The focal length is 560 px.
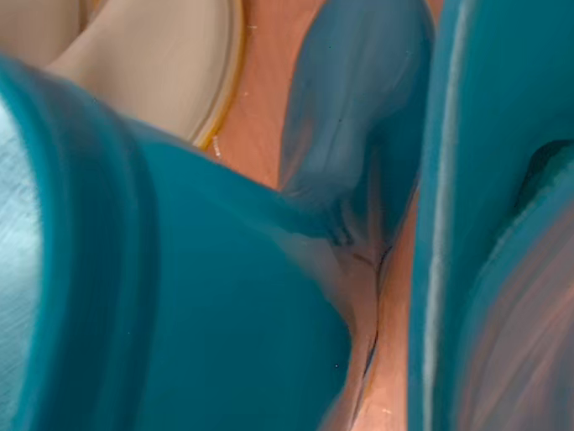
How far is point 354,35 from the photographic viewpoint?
30.7cm

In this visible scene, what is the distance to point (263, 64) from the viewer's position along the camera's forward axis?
0.36 metres

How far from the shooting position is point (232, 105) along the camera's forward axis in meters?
0.37

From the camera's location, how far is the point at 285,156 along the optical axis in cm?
34.0

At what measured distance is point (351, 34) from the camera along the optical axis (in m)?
0.31

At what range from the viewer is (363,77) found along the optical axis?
0.960 ft

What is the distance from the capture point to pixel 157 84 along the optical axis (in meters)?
0.34
